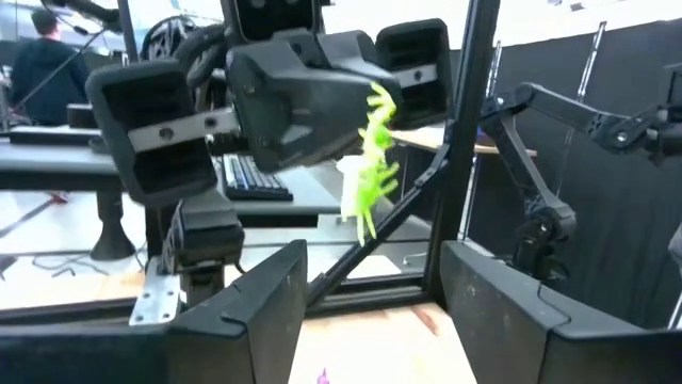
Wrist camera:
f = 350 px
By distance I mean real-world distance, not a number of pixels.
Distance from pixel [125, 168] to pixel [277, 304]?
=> Approx. 11.7 centimeters.
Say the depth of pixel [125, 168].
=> Approx. 14.6 centimeters.
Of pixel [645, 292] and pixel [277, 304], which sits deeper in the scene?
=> Pixel [645, 292].
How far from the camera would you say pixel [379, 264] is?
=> Approx. 67.2 centimeters.
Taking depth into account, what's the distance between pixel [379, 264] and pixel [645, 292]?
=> Approx. 197.8 centimeters.
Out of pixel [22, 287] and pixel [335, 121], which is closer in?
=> Pixel [335, 121].
